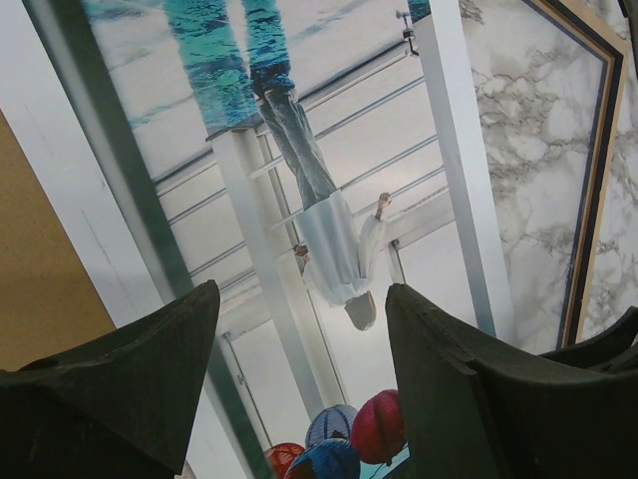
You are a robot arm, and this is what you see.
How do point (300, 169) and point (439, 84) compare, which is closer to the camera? That's point (300, 169).
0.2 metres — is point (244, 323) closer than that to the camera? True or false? False
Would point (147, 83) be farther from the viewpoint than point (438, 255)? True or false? False
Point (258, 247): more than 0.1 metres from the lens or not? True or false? True
